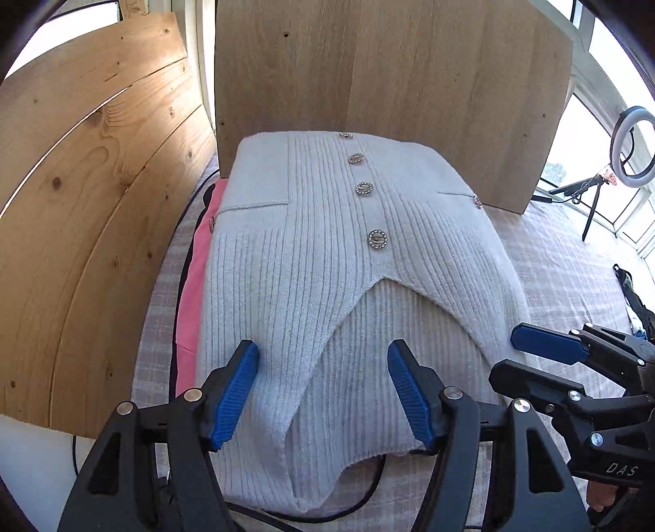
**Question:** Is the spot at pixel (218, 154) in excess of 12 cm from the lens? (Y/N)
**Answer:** Y

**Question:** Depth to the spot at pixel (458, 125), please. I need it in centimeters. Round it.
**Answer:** 24

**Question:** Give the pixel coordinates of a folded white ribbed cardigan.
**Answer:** (348, 262)

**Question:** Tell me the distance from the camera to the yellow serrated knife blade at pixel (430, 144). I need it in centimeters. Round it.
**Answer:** Not in this picture

